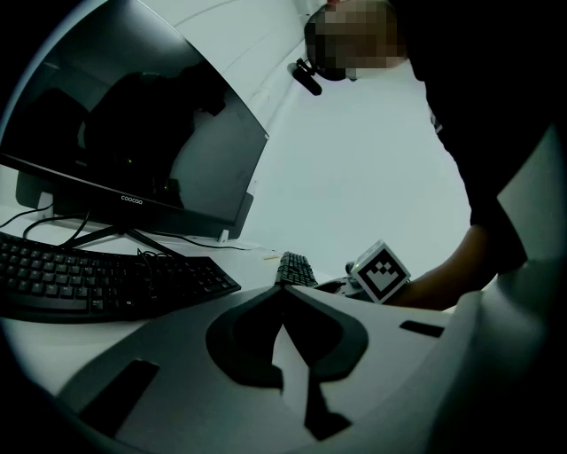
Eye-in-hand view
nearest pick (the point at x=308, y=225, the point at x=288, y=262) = the point at x=288, y=262
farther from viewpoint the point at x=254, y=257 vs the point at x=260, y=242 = the point at x=260, y=242
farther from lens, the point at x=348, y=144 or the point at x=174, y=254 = the point at x=348, y=144
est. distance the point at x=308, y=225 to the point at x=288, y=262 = 13 inches
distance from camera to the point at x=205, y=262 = 11 inches
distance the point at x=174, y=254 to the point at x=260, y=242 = 26 inches
